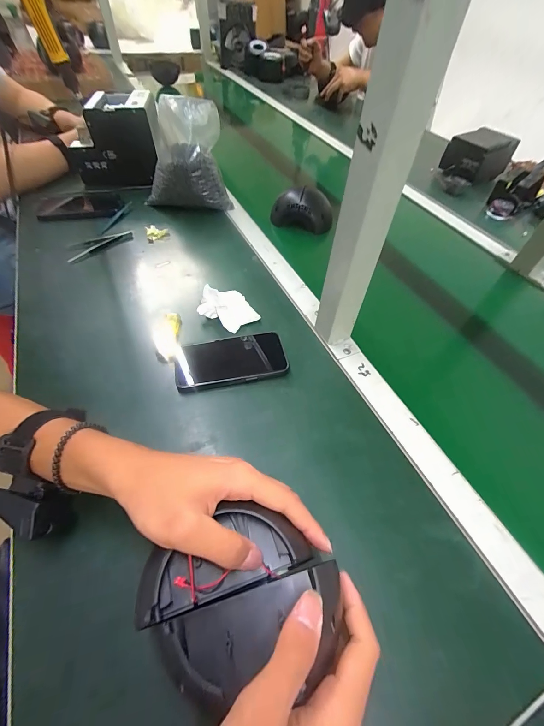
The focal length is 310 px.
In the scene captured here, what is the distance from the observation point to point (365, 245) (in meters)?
0.344

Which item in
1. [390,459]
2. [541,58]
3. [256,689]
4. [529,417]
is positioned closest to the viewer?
[256,689]

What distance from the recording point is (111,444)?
25.3 centimetres

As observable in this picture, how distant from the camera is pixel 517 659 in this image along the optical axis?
0.858 feet

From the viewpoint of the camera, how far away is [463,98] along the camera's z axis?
1.313m

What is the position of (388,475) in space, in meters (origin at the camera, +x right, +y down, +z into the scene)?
(0.128, 0.123, 0.343)

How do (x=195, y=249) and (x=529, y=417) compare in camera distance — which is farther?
(x=195, y=249)

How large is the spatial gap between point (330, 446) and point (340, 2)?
1508mm

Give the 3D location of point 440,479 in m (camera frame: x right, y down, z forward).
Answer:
(0.186, 0.128, 0.346)

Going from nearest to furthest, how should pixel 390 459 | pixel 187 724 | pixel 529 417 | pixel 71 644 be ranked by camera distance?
pixel 187 724 → pixel 71 644 → pixel 390 459 → pixel 529 417

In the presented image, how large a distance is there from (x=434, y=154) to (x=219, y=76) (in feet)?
3.602

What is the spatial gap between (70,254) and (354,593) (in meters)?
0.650

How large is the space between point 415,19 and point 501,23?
139.8cm

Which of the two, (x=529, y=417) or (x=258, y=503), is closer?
(x=258, y=503)

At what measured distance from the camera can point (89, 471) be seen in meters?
0.237

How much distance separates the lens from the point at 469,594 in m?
0.288

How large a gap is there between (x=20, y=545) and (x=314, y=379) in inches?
13.39

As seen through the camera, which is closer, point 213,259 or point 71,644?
point 71,644

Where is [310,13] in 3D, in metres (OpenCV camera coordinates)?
(0.128, -1.152, 1.037)

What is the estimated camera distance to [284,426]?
0.380 meters

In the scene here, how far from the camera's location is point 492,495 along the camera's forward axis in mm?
409

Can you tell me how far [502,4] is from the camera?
99.2cm

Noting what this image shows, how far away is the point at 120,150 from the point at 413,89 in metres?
0.665
